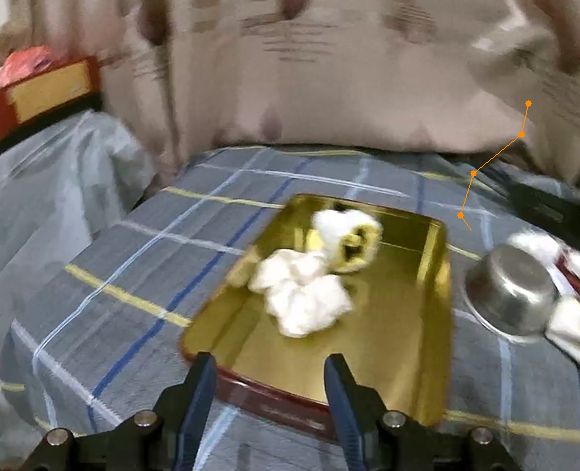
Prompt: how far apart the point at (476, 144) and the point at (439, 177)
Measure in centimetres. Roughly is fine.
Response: 10 centimetres.

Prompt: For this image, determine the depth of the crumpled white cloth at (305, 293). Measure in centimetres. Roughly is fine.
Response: 24 centimetres.

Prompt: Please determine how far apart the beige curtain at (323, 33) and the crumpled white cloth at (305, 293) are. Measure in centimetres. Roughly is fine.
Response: 42 centimetres.

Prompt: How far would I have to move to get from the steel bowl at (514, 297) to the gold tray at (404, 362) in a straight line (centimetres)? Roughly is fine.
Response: 13 centimetres.

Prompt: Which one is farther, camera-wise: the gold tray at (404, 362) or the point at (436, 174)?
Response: The point at (436, 174).

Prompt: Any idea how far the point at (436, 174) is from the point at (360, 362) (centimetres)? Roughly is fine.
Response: 41 centimetres.

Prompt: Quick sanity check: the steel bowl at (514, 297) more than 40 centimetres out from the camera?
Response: No.

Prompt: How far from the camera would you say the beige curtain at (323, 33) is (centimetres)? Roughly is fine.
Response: 42 centimetres.

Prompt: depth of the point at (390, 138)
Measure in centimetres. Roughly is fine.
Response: 50 centimetres.

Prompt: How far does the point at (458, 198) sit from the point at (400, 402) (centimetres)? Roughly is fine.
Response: 37 centimetres.

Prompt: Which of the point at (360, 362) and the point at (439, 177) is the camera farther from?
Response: The point at (439, 177).

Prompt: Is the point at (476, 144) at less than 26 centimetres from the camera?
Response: No.

